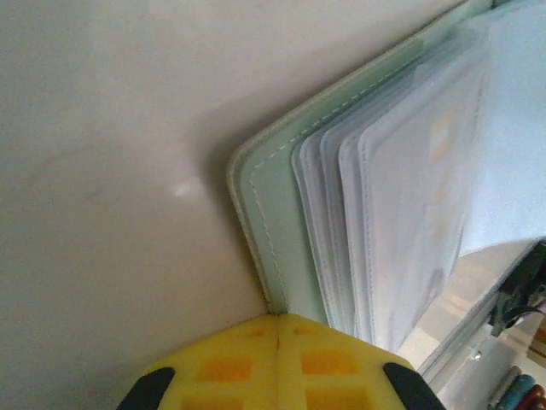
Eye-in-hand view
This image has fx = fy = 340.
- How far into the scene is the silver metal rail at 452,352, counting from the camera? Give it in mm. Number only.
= 255
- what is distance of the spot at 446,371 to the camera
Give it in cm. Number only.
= 26.6
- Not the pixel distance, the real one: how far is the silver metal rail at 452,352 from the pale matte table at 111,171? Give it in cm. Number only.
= 28.6
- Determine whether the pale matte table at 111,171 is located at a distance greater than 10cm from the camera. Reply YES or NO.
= NO
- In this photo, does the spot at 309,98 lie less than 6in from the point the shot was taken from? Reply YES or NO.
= YES
